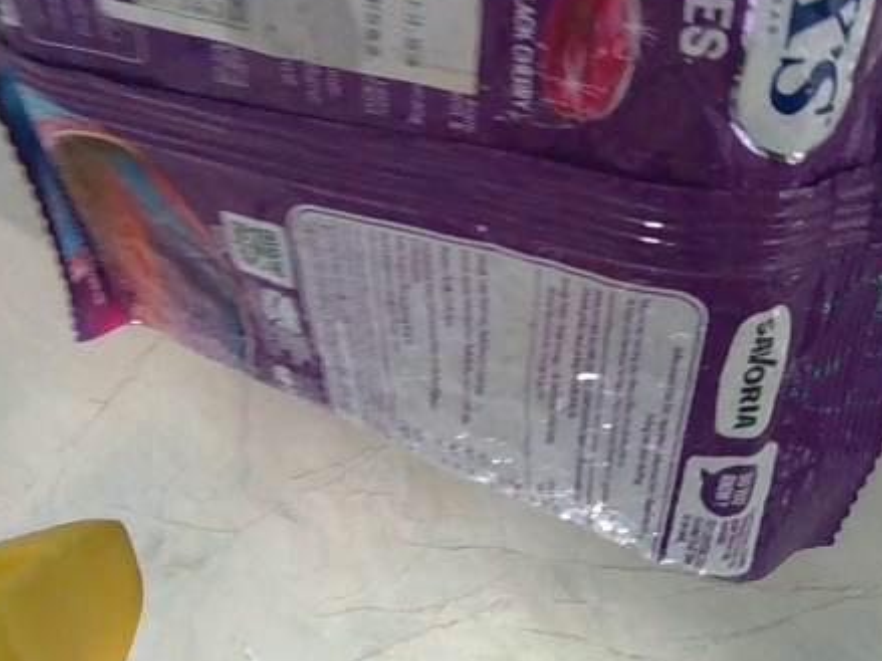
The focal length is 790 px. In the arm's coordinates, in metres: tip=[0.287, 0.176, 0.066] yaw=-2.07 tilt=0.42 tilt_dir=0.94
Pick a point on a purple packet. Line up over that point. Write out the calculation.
Purple packet: pixel (664, 364)
Going straight down, the gripper lands at: (600, 433)
Error right in the image ≈ 0.008 m
Error up in the image ≈ 0.014 m
Image right, in the arm's axes = (cos(yaw), sin(yaw)) = (cos(-2.07), sin(-2.07)) = (-0.479, -0.878)
Image up, in the arm's axes = (-sin(yaw), cos(yaw)) = (0.878, -0.479)
Move = error right × image right + error up × image up = 0.008 × (-0.479, -0.878) + 0.014 × (0.878, -0.479) = (0.008, -0.014) m
Target = tip + move = (0.287, 0.176) + (0.008, -0.014) = (0.295, 0.162) m
Length of the move = √(0.008² + (-0.014)²) = 0.016 m
Lined up before the move (within 0.02 m)? 0.016 < 0.02, so yes
